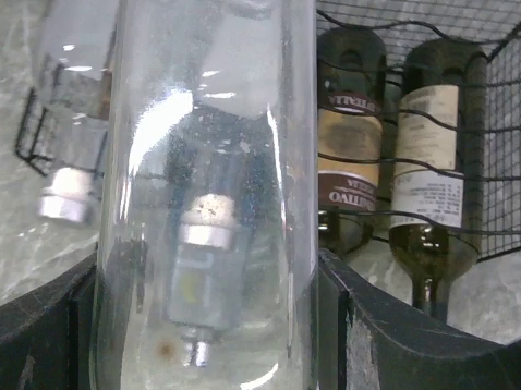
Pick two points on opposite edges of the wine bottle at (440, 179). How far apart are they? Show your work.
Physical span ≈ 6.9 cm
Opposite edges: (393, 178), (480, 181)
Apparent span = √((480 − 393)² + (181 − 178)²) = 87 px
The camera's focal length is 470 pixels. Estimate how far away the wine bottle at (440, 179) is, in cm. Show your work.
Depth = focal length × physical span / apparent span = 470 × 6.9 / 87 = 37.3 cm
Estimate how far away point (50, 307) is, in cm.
9.2
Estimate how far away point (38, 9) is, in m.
0.514
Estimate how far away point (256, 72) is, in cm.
11.4
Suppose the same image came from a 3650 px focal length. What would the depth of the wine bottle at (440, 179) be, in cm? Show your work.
Depth = focal length × physical span / apparent span = 3650 × 6.9 / 87 = 289.5 cm
